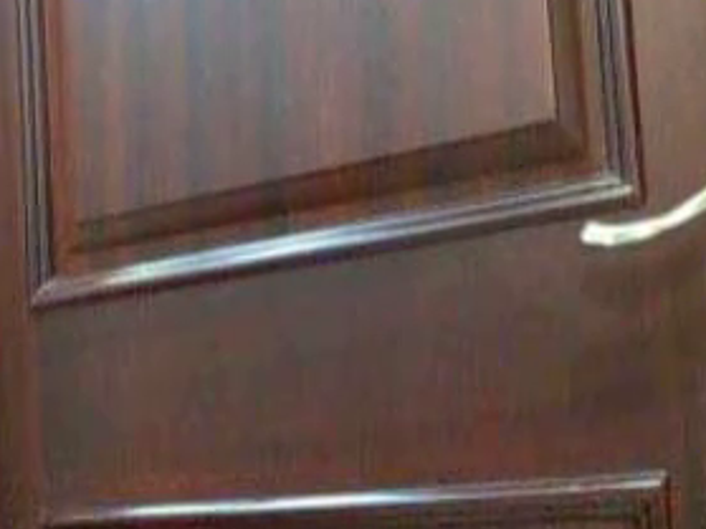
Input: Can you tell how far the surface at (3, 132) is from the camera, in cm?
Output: 65.6 cm
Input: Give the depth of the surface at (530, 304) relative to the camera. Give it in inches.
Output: 20.9 in
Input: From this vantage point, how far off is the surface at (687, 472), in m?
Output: 0.496 m
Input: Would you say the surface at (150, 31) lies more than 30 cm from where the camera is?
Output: yes
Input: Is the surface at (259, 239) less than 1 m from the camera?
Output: yes
